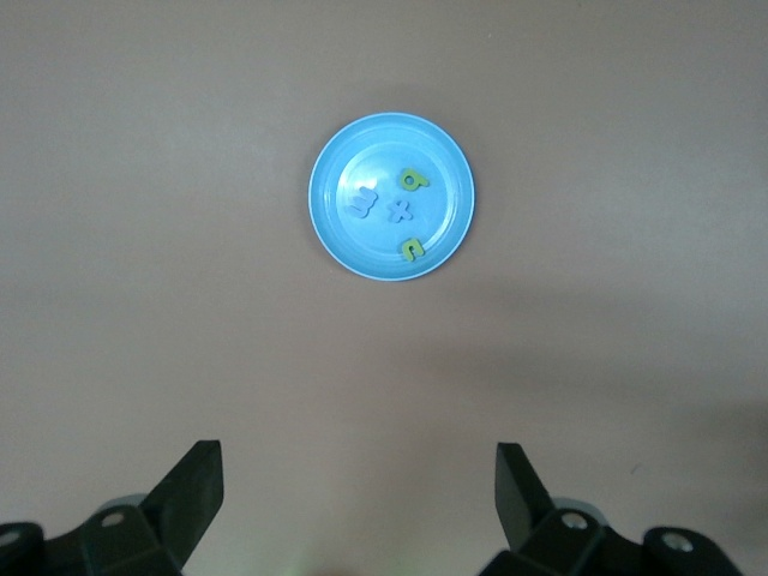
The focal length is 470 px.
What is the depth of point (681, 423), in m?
0.628
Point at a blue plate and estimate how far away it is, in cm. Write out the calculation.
Pixel: (372, 150)
Endpoints: (391, 113), (391, 281)
Size in the image = 281 - 113 = 168 px
Actual size ~ 19.9 cm
Depth = focal length * actual size / size in the image = 470 * 19.9 / 168 = 55.7 cm
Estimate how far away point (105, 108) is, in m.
0.568
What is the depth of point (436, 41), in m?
0.551
